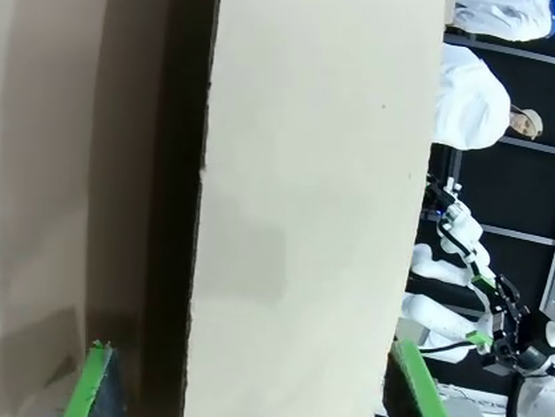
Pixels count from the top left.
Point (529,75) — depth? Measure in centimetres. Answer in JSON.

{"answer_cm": 402.6}

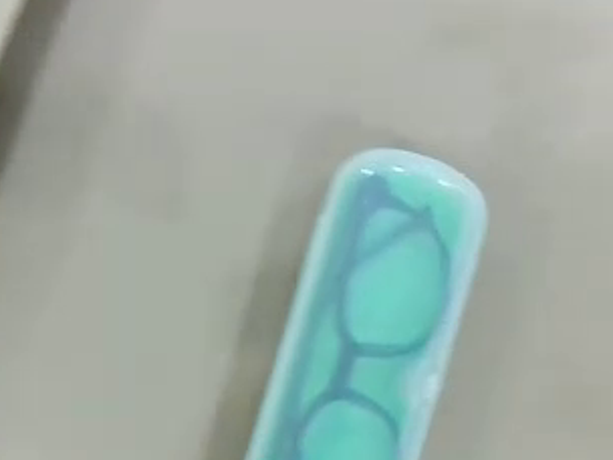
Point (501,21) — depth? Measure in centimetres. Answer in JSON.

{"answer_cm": 31.0}

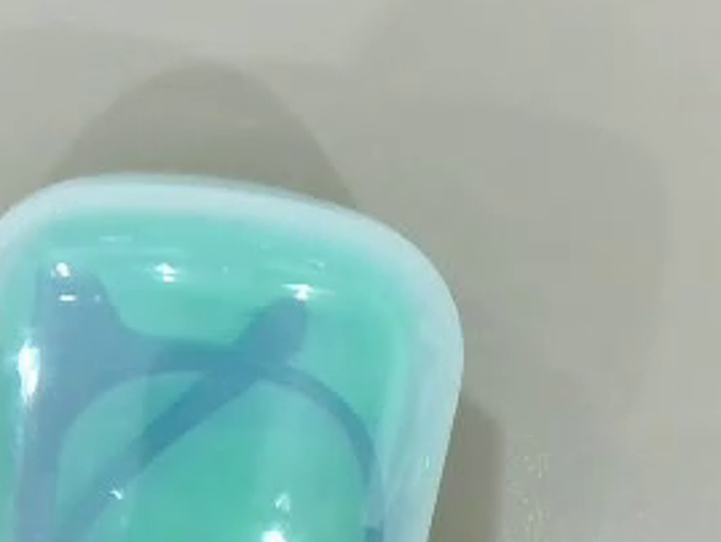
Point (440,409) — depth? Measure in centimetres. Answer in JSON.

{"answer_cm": 12.1}

